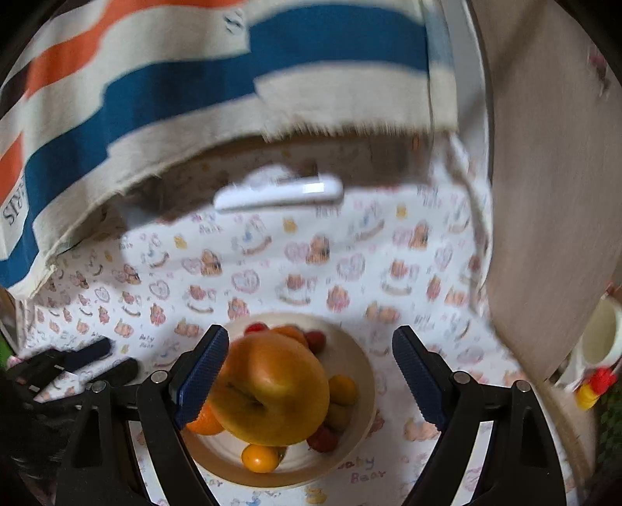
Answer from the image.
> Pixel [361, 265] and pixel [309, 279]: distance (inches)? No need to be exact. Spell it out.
Three inches
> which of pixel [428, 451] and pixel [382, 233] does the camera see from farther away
Pixel [382, 233]
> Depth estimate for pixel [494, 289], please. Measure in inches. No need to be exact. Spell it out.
Ten inches
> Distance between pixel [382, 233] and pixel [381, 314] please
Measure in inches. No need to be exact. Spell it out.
Four inches
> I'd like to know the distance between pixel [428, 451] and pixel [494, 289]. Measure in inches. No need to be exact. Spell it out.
Nine inches
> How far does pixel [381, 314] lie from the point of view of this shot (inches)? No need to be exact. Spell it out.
Twelve inches
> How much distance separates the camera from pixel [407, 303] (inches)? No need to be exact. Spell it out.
Eleven inches
